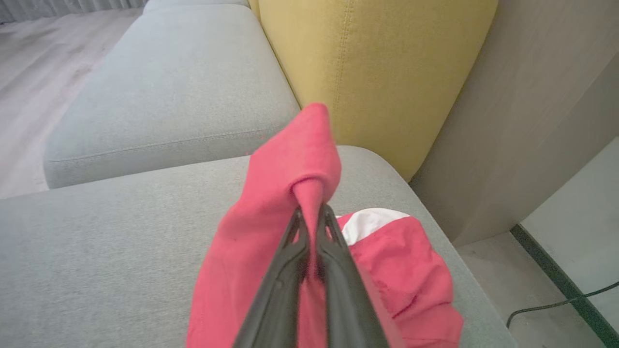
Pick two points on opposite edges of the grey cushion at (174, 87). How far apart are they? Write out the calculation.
Physical size ≈ 50.9 cm
Endpoints: (72, 105), (280, 69)
Apparent size = √((280 − 72)² + (105 − 69)²) = 211 px
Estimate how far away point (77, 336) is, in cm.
20.3
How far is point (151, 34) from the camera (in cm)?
80.1
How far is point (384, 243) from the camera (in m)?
0.252
